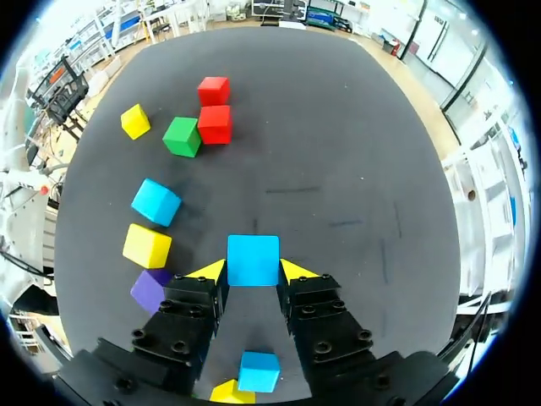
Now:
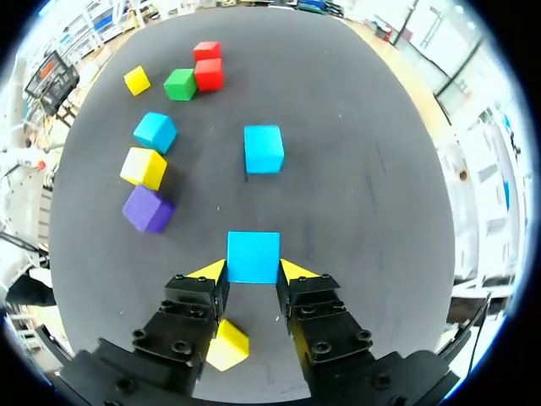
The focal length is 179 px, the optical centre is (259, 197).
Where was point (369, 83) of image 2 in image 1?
[391, 126]
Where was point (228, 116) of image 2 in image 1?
[239, 184]
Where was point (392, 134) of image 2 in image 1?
[413, 190]
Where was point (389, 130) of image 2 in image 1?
[410, 187]
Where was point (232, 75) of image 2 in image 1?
[243, 123]
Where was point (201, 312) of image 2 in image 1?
on the gripper
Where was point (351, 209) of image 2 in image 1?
[362, 287]
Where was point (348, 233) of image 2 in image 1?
[356, 309]
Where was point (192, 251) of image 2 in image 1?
hidden
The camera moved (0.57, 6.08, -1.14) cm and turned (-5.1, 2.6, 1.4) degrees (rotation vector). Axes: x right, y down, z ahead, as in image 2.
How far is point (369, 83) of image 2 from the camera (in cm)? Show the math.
Match in image 1: (391, 126)
Lens distortion: too large to triangulate
Estimated depth ≈ 21.5 cm
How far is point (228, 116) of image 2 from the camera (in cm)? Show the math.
Match in image 1: (239, 184)
Lens distortion: too large to triangulate
Estimated depth ≈ 17.8 cm
